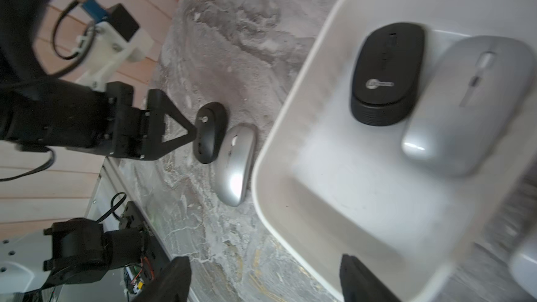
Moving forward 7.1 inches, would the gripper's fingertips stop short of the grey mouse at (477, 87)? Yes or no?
no
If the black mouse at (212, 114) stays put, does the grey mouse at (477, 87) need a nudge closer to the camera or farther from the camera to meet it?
farther
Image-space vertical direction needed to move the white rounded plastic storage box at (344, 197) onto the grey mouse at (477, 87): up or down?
up
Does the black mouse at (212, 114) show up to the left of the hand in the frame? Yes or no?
yes
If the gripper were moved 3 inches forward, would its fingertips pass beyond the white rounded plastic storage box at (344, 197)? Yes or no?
no
